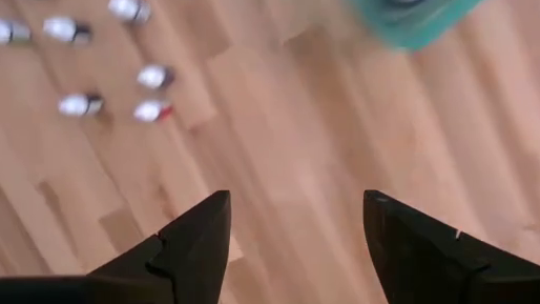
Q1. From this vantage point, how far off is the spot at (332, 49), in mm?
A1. 304 millimeters.

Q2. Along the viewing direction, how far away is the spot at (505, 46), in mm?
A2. 286 millimeters.

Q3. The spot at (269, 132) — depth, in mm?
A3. 325 millimeters.

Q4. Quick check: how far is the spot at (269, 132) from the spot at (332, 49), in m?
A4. 0.094 meters.

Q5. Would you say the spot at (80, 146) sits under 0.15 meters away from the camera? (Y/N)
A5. N.

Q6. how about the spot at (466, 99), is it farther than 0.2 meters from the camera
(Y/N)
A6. Y.

